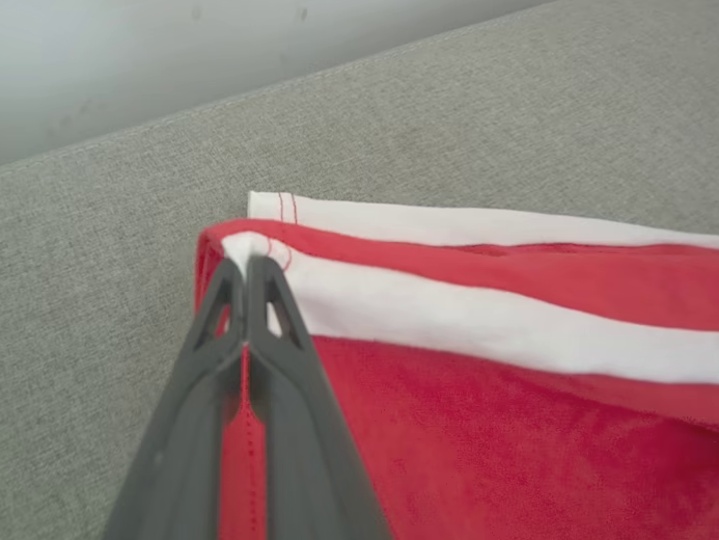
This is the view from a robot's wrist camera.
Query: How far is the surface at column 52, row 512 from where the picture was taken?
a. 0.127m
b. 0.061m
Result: a.
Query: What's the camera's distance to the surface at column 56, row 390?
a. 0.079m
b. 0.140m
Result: b.
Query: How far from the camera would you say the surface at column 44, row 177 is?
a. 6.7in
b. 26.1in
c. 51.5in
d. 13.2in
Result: a.
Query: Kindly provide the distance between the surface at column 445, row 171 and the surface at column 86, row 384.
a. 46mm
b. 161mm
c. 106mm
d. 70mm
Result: b.
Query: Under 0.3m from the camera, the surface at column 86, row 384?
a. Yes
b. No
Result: a.
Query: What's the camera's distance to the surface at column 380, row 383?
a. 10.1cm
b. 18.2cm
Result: b.
